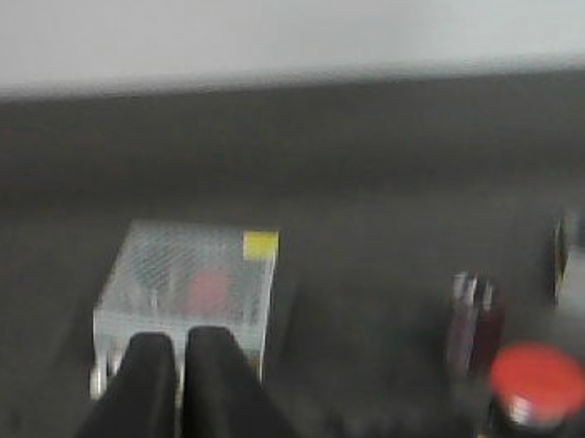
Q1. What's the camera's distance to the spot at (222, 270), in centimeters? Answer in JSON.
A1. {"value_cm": 51.0}

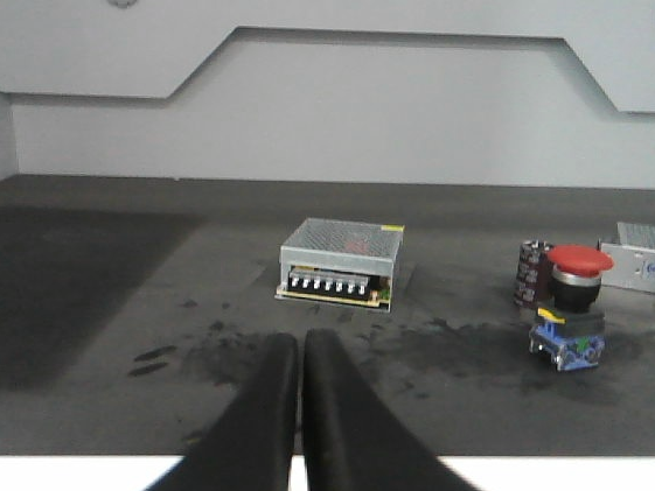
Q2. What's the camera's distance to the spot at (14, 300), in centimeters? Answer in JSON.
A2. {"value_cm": 45.9}

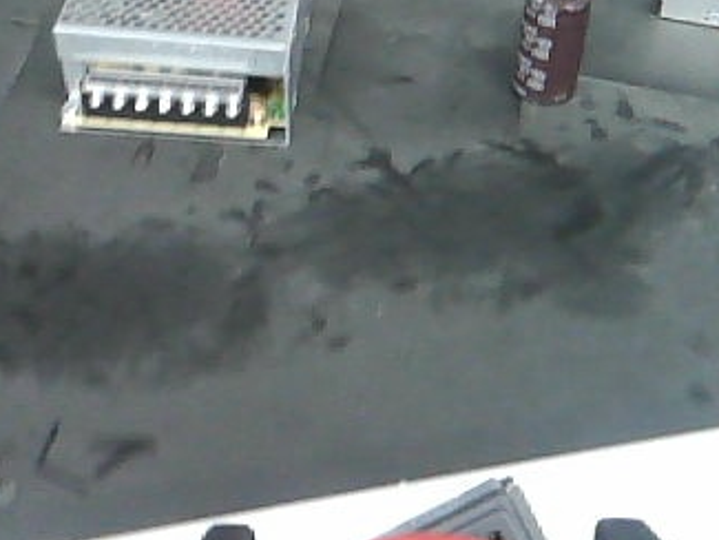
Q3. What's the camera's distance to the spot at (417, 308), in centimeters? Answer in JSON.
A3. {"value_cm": 40.8}

